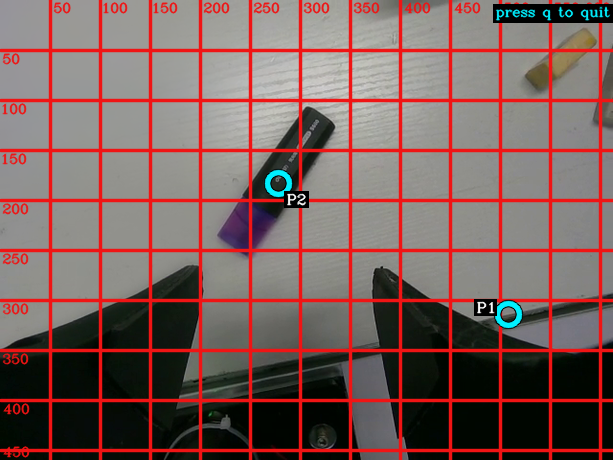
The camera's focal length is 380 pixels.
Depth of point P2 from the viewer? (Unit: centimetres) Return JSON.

{"value_cm": 24.4}

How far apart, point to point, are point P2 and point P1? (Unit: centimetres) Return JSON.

{"value_cm": 18.6}

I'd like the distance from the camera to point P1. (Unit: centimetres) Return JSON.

{"value_cm": 26.4}

